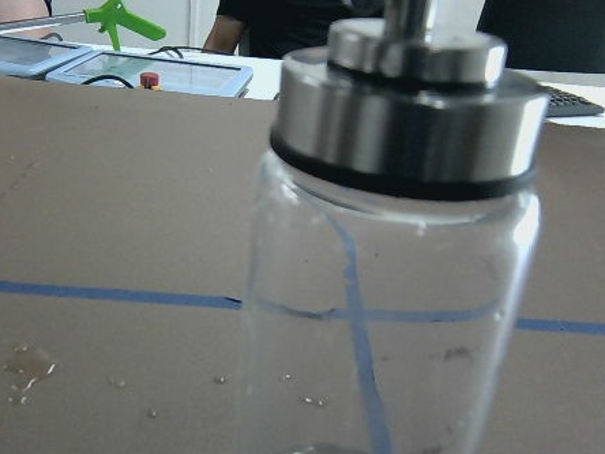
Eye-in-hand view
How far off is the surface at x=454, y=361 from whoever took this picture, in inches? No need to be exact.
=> Around 7 in.
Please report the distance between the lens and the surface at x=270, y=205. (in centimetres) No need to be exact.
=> Around 14 cm.
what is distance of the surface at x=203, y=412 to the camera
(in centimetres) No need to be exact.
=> Around 26 cm.
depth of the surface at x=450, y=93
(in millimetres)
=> Around 112 mm.
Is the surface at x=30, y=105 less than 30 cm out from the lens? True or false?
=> False.
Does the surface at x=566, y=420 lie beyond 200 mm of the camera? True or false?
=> True.
